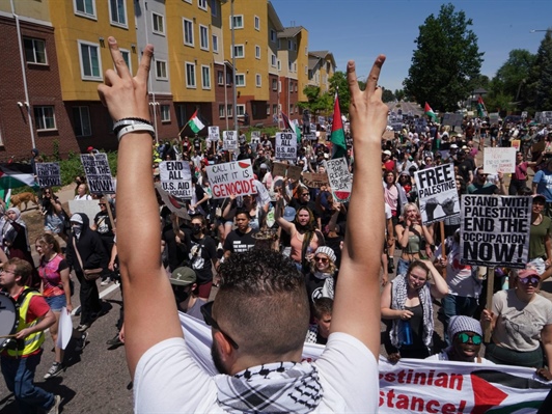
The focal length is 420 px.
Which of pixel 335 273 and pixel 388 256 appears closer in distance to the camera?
pixel 335 273

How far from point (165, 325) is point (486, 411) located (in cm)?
316

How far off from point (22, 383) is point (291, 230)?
4.05 m

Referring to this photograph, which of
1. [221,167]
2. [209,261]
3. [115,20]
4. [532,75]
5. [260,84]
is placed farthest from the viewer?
[532,75]

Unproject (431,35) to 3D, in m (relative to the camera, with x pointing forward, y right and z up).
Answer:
(57.28, 20.94, 23.11)

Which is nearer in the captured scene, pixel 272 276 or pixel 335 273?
pixel 272 276

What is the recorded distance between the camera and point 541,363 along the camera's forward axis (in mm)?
4434

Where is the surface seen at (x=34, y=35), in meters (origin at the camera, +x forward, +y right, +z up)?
(20.45, -11.63, 8.25)

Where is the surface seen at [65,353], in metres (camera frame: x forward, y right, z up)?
(5.97, -2.96, -2.06)

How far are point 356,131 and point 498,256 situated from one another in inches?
168

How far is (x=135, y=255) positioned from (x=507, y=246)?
15.7 feet

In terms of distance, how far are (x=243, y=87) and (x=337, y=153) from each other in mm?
40767

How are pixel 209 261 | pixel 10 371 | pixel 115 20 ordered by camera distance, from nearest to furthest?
pixel 10 371 → pixel 209 261 → pixel 115 20

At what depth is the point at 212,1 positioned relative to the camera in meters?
37.3

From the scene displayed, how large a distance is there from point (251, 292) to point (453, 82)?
2486 inches

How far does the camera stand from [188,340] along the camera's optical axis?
315 centimetres

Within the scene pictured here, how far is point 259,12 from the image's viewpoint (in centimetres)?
4838

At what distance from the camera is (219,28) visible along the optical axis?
130 feet

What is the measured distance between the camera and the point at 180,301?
490 cm

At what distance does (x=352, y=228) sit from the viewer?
51.5 inches

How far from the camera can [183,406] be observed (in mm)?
974

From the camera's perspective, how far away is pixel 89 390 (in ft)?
16.9

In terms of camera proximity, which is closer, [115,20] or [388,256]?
[388,256]
